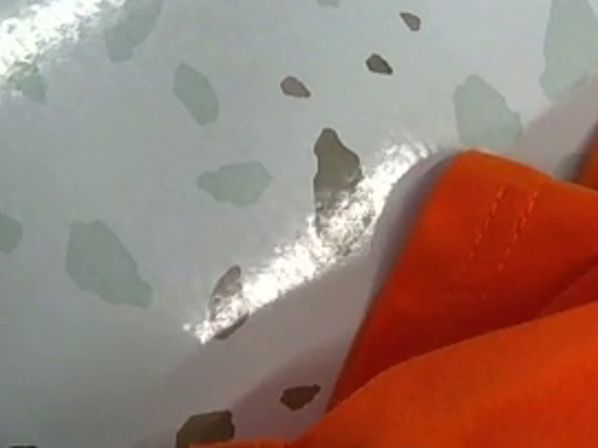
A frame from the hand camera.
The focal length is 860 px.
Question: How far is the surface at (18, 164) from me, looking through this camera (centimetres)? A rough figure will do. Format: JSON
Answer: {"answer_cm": 15}

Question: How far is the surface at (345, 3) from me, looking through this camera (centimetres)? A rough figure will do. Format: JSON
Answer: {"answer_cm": 18}

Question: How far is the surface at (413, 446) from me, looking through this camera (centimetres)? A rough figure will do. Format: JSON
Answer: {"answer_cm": 16}

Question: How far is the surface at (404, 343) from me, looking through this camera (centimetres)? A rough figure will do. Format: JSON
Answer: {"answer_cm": 18}

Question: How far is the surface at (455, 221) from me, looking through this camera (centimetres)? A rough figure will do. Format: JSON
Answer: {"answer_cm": 18}

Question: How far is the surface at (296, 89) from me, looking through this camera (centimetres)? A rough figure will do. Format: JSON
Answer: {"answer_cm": 17}

